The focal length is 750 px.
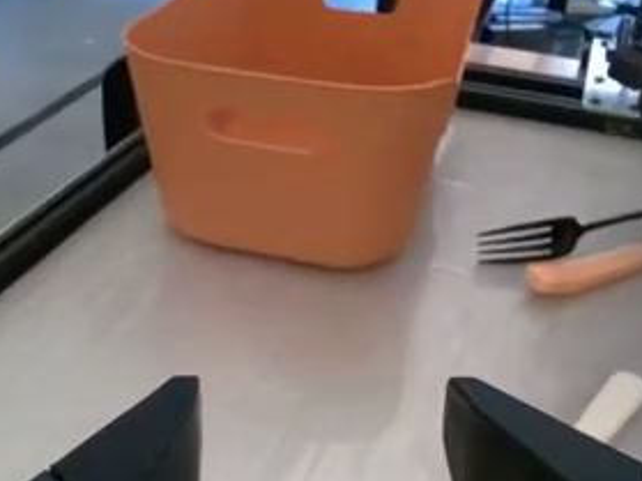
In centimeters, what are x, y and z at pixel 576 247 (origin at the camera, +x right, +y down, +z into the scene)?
(16.6, 0.5, 50.4)

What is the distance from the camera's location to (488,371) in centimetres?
39.1

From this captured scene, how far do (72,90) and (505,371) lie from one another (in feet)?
8.94

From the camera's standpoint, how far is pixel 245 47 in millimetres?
619

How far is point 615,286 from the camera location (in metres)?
0.47

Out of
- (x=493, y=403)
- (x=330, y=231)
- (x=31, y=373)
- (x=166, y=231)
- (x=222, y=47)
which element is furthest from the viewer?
(x=222, y=47)

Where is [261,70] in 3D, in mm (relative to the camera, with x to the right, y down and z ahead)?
(-52, -144, 639)

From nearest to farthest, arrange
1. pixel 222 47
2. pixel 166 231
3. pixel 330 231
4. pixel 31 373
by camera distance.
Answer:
pixel 31 373 → pixel 330 231 → pixel 166 231 → pixel 222 47

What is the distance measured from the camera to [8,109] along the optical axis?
264.4 centimetres

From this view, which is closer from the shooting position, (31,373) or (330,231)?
(31,373)

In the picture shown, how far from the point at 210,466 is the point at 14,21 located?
3.69 metres

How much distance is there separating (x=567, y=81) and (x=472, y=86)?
0.09m

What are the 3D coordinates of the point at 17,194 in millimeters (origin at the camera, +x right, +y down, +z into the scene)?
(-889, -135, 2118)

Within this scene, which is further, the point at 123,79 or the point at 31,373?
the point at 123,79

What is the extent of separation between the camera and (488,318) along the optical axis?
43.1 centimetres

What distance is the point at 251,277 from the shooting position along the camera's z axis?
45.3 centimetres

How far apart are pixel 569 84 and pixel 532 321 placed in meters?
0.34

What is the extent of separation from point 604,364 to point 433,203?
0.18 m

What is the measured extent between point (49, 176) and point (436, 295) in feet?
6.57

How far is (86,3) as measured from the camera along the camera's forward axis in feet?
12.53

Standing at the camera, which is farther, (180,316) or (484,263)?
(484,263)

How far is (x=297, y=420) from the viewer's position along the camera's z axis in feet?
1.16

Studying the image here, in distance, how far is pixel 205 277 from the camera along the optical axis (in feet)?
1.48
